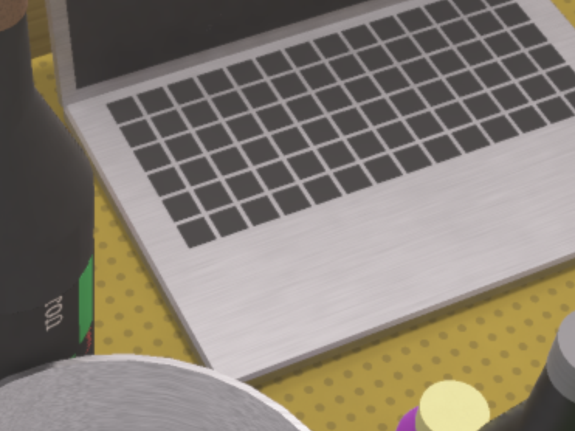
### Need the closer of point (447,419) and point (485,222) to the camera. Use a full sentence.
For point (447,419) versus point (485,222), closer to the camera is point (447,419).

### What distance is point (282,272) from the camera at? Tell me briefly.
Point (282,272) sits 0.811 metres from the camera.

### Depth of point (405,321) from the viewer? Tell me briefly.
Point (405,321) is at a depth of 0.802 metres.

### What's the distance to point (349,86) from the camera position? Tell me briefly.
The picture puts point (349,86) at a depth of 0.898 metres.

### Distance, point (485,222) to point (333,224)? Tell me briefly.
The estimated distance from point (333,224) to point (485,222) is 0.083 metres.

